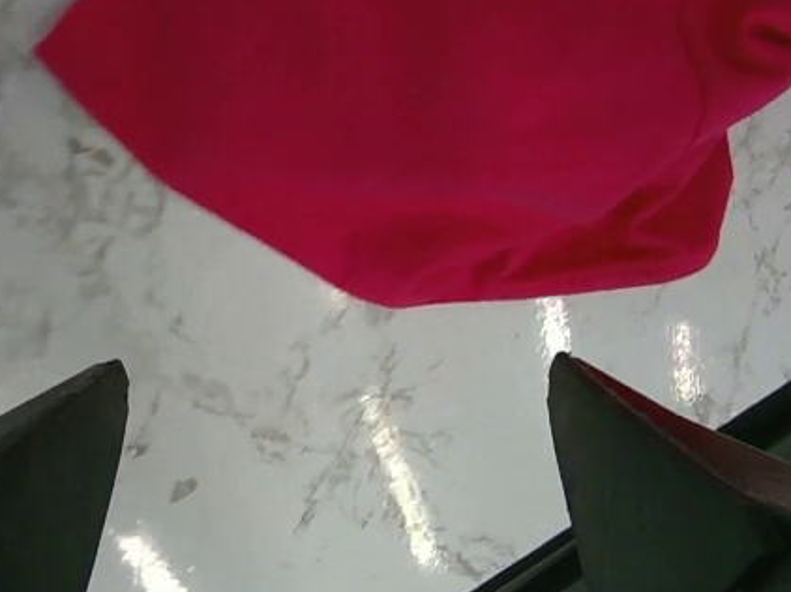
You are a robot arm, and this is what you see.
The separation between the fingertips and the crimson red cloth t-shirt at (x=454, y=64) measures 4 in.
